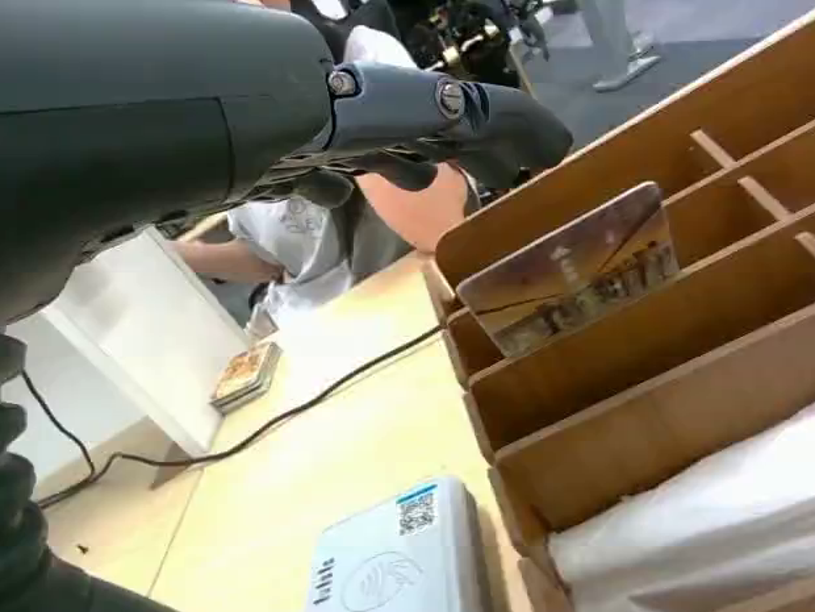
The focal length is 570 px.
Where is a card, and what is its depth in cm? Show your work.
Pixel: (589, 267)
Edges: (481, 324), (668, 225)
Size in pixels = sqrt((668 - 481)^2 + (324 - 225)^2) = 212 px
True size: about 5.5 cm
Distance from the camera = focal length * true size / size in pixels = 570 * 5.5 / 212 = 14.8 cm
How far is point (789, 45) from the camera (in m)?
0.18
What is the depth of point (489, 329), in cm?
16.6
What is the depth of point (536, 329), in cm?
16.7
